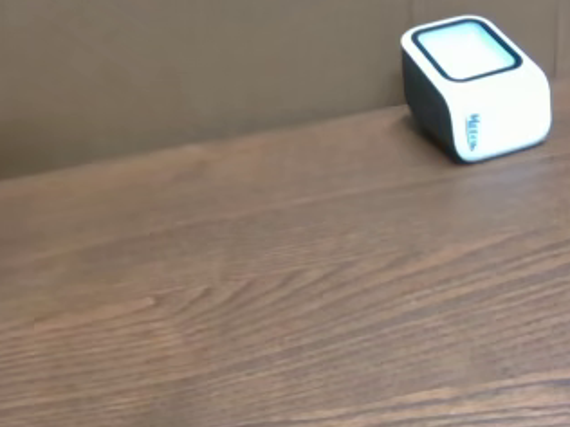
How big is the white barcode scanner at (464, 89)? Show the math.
Physical size ≈ 12.1 cm
Opposite edges: (406, 104), (541, 70)
Size in the image = √((541 - 406)² + (104 - 70)²) = 139 px
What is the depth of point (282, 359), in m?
0.333
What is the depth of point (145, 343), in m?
0.366
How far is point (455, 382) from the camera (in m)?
0.298
